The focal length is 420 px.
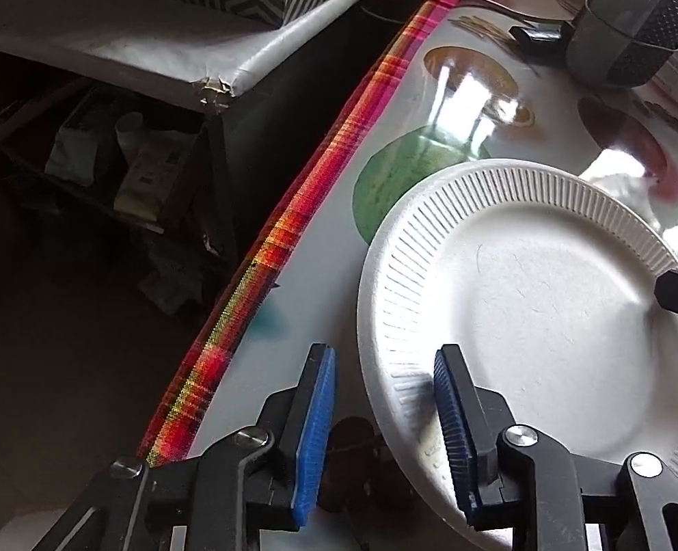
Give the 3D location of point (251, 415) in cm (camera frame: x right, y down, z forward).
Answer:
(-2.9, 4.5, 12.7)

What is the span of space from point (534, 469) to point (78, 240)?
90.2 cm

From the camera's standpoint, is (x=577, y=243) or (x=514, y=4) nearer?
(x=577, y=243)

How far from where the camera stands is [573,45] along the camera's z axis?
239 millimetres

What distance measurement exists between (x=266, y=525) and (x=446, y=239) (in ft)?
0.393

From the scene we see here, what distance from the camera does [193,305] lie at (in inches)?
29.04

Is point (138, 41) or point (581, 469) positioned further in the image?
point (138, 41)

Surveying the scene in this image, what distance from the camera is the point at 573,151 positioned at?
8.37 inches

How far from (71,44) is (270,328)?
26.2 cm

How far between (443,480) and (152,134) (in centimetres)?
48.8

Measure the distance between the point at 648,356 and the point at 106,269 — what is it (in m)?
0.888

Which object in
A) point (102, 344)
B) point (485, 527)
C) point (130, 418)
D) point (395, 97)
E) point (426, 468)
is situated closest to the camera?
point (485, 527)

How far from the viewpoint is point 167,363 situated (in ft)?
2.344

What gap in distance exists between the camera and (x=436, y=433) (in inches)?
4.62

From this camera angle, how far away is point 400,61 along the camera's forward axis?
23.2 centimetres

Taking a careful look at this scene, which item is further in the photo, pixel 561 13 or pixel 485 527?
pixel 561 13

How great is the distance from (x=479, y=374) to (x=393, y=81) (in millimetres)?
167

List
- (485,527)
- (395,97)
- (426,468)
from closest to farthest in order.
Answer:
(485,527) → (426,468) → (395,97)

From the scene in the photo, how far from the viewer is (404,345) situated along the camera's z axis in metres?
0.128

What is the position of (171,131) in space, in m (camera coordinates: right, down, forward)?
(-0.203, -0.167, 0.454)

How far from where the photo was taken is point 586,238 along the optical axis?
0.558 ft

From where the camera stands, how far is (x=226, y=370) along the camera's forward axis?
0.134m

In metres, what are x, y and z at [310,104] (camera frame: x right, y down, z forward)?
(-0.030, -0.164, 0.383)
